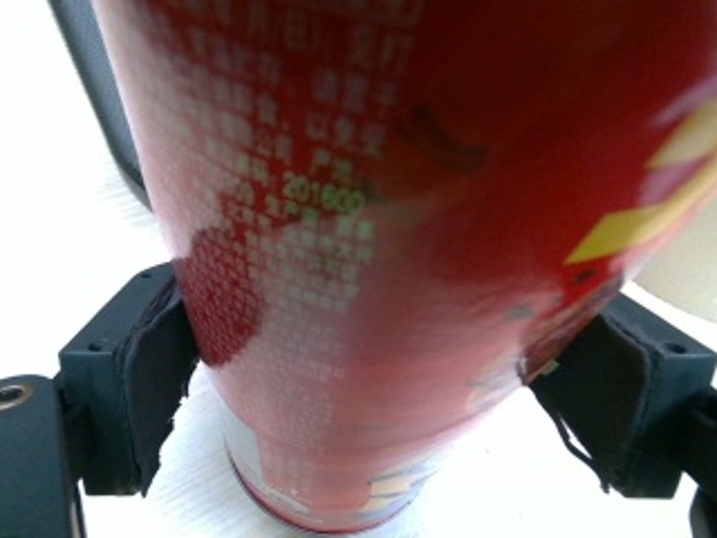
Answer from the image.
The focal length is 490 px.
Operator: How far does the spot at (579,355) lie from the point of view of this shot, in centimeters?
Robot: The spot at (579,355) sits about 8.9 cm away.
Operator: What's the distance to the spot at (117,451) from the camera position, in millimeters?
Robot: Estimated at 70 mm.
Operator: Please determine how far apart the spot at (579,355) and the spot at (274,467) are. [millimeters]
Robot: Best guess: 62 mm.
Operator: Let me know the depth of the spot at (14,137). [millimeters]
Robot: I'd say 263 mm.
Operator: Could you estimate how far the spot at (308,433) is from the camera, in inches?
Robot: Somewhere near 3.1 in.
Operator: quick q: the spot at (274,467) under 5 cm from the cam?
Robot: no
